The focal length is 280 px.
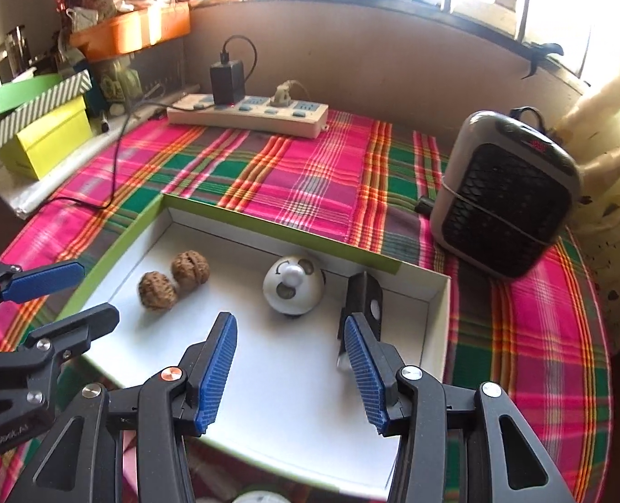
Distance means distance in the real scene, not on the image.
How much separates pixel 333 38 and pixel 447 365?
0.51 meters

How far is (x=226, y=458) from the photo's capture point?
126 millimetres

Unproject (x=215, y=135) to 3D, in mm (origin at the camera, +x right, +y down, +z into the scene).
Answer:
(-131, -164, 356)

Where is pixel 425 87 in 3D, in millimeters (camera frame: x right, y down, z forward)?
(205, -279, 396)

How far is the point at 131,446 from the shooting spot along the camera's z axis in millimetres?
106

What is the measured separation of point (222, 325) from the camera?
10.1 centimetres

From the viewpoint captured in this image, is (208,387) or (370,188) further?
(370,188)

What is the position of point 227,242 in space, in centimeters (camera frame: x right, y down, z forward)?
(-6.9, -0.8, 22.7)

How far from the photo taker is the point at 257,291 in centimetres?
20.0

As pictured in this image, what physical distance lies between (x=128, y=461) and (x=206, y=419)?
0.10 metres

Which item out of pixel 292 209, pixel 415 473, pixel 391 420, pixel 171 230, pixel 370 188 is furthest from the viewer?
pixel 370 188

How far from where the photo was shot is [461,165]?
184 mm

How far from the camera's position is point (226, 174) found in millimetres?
292

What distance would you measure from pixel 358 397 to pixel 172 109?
0.46 m

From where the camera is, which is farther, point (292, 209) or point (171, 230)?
point (292, 209)

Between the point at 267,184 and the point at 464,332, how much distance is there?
0.749ft

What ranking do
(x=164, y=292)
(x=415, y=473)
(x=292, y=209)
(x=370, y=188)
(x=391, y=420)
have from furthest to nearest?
1. (x=370, y=188)
2. (x=292, y=209)
3. (x=164, y=292)
4. (x=391, y=420)
5. (x=415, y=473)

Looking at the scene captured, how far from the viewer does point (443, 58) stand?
34.7cm

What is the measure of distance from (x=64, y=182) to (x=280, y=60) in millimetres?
438

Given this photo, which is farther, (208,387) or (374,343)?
(374,343)

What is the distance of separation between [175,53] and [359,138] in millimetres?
450

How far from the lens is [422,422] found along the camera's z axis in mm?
57

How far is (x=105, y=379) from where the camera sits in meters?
0.14
